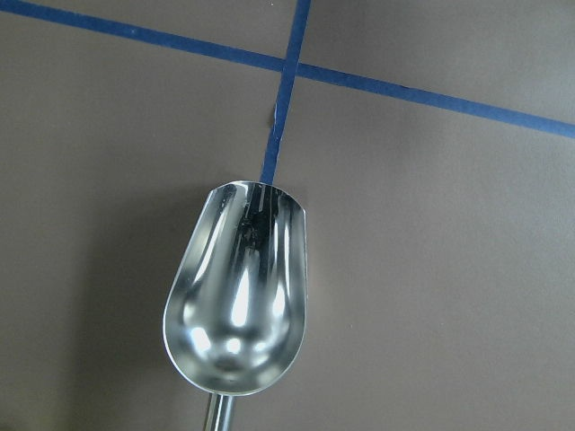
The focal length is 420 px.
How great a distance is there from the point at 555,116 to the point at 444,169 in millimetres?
98

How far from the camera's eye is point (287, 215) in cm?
31.1

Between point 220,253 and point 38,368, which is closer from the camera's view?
point 220,253

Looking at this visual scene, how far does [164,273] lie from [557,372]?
0.333 meters

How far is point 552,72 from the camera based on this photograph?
1.062 feet

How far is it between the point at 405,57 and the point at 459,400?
28.0 centimetres

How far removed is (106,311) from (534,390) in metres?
0.355

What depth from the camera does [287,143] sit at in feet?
1.048

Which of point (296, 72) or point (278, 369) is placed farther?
point (296, 72)

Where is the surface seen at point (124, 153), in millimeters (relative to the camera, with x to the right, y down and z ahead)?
(-124, -46, 315)

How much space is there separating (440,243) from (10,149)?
1.111 ft

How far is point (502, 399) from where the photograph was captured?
345 millimetres

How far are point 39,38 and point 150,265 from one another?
18.7 centimetres

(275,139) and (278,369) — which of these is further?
(275,139)

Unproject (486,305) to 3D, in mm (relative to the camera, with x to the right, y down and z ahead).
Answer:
(161, 75, 338)

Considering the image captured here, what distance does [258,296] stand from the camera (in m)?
0.299

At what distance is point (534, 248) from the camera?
0.336m

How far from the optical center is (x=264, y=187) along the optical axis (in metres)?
0.313

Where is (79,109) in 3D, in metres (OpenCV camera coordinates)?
(-0.156, -0.079, 0.311)

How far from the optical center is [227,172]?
319 mm

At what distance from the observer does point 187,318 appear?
290 millimetres
